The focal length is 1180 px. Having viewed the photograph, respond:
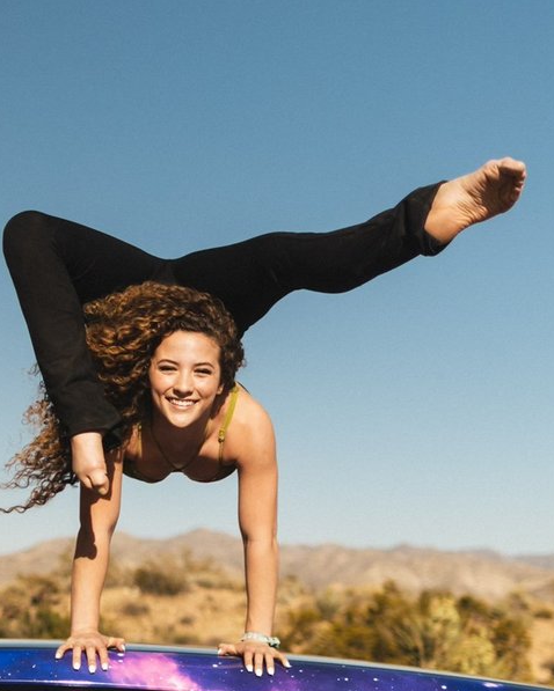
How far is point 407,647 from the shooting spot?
1690cm

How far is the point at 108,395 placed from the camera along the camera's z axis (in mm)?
3898

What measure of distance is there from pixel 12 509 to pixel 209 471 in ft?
2.54

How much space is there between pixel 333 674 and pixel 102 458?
1194 millimetres

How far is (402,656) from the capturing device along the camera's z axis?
16772 mm

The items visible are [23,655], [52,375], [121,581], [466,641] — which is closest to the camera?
[23,655]

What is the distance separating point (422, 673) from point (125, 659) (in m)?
0.66

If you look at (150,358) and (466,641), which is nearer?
(150,358)

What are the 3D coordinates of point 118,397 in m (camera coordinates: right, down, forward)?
(-0.53, 0.17, 3.91)

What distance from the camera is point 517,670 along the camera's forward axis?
17.2 m

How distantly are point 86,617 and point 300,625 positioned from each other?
17.1m

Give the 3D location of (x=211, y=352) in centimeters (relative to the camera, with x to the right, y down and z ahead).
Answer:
(-21, 2, 373)

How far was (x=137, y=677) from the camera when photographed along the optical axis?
2459 millimetres

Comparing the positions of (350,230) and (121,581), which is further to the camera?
(121,581)

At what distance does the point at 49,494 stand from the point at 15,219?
1.02 meters

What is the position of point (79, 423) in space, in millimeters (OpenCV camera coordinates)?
(-586, 230, 3457)

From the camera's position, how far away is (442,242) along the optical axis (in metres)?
3.72

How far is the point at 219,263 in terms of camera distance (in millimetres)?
4107

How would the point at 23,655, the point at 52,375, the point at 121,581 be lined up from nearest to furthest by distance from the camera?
the point at 23,655, the point at 52,375, the point at 121,581

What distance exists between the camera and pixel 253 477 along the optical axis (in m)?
3.89

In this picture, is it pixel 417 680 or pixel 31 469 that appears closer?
pixel 417 680

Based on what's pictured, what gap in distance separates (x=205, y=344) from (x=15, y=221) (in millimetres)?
749

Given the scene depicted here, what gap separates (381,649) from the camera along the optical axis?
17.0 metres
